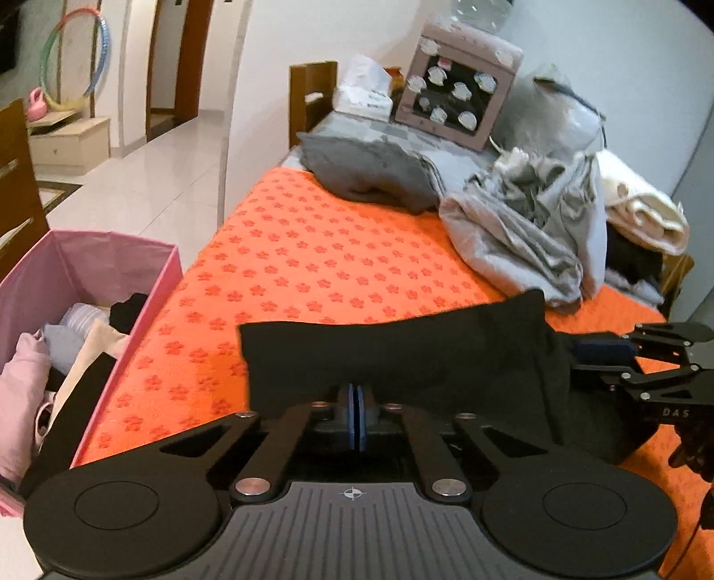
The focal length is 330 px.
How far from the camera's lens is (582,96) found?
2.529ft

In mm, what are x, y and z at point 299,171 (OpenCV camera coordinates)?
(-72, -187, 418)

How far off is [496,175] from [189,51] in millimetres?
3488

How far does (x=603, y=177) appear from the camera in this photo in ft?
1.34

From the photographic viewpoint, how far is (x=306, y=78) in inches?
21.96

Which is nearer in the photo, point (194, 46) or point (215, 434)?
point (215, 434)

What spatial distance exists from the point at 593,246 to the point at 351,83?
0.71m

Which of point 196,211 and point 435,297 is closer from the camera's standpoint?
point 435,297

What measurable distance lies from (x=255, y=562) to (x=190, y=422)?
15.0 centimetres

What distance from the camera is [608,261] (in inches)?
17.86

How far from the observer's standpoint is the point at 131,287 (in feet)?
1.55

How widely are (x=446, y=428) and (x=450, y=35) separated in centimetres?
93.7

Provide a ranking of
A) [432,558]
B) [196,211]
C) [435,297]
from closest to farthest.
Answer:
[432,558]
[435,297]
[196,211]

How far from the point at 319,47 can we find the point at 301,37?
0.07 meters

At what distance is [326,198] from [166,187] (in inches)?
72.52

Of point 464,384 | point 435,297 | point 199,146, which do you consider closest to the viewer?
point 464,384

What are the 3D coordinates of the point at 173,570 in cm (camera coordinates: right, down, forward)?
(-2.8, 4.1, 3.5)

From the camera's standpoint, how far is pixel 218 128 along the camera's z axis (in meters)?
2.56

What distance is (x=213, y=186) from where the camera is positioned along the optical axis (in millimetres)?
1805

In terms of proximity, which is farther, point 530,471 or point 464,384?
point 464,384

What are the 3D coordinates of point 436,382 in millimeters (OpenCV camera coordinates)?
(40, 34, 156)

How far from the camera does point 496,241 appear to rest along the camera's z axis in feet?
1.10

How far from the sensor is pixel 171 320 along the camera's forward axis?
21.0 centimetres
